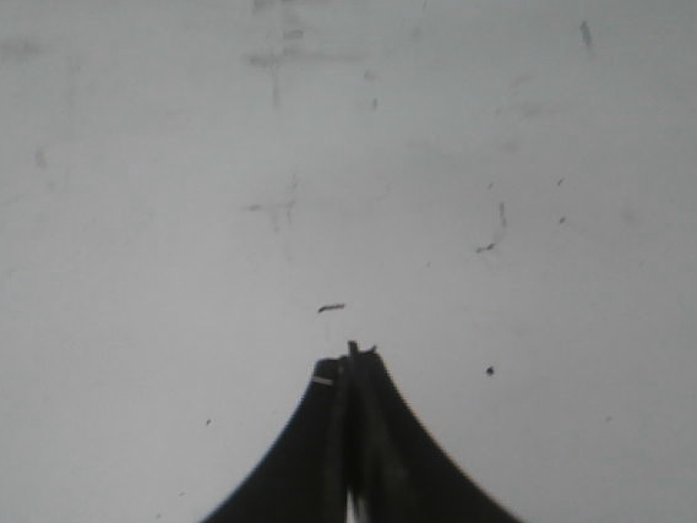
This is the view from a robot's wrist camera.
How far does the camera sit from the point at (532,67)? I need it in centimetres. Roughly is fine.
42 centimetres

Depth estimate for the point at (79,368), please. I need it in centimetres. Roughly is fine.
33 centimetres

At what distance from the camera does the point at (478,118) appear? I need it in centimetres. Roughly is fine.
40 centimetres

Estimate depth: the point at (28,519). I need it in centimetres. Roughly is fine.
29 centimetres

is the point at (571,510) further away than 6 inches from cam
yes

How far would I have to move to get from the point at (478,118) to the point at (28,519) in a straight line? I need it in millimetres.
342 millimetres

